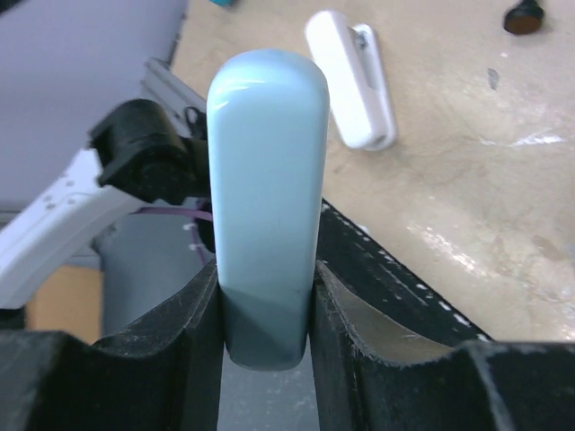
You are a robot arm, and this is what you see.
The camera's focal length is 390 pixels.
Question: How do pixel (230, 94) and pixel (480, 221) compare, which is closer to the camera? Reply in plain English.
Answer: Closer: pixel (230, 94)

Question: Could you estimate how far pixel (207, 51) is from the camera? Answer in millimeters. Reply in plain English.
Answer: Looks like 502 millimetres.

Question: which is deeper pixel (447, 270) or pixel (20, 59)
Reply in plain English.
Answer: Pixel (20, 59), I'd say.

Question: Estimate depth: pixel (490, 35). Answer in millimeters. Reply in plain English.
Answer: Its depth is about 260 millimetres.

Question: Based on this photo, what's the distance between pixel (480, 221) and pixel (230, 94)? Answer in millimeters. Reply in plain English.
Answer: Somewhere around 232 millimetres.

